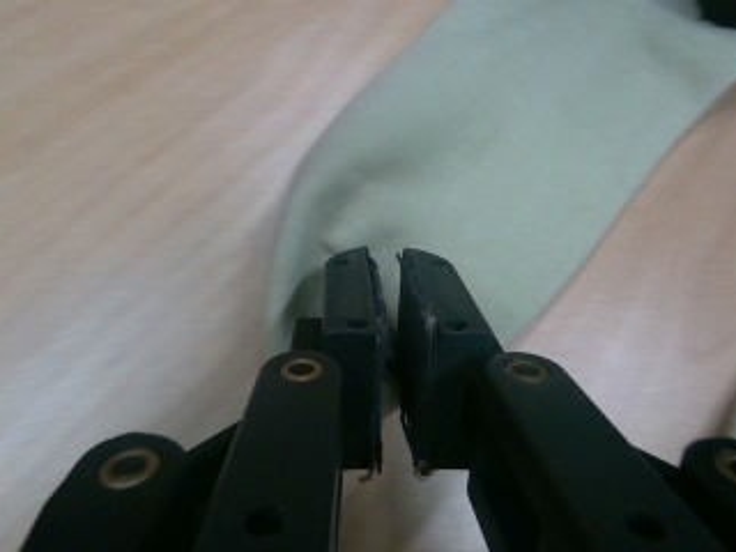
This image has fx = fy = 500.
1. More than 4cm between the camera and point (70, 394)? Answer in JSON.
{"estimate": true}
2. how far between point (610, 86) and point (548, 410)
[centimeters] Answer in JSON.
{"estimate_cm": 11.7}
3. Roughly how much farther back than point (300, 325) is point (610, 86)? [centimeters] Answer in JSON.
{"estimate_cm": 5.6}
4. Which is farther away in this picture, point (194, 359) or point (548, 410)? Answer in JSON.
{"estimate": "point (194, 359)"}
5. Camera-to-point (100, 290) range? [centimeters] Answer in JSON.
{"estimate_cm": 10.8}
6. What's the length of the vector from point (100, 290) to point (693, 366)? [centimeters] Answer in JSON.
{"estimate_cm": 13.7}
7. How much distance separates the camera from point (693, 366)? [centimeters] Answer in JSON.
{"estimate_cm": 12.0}
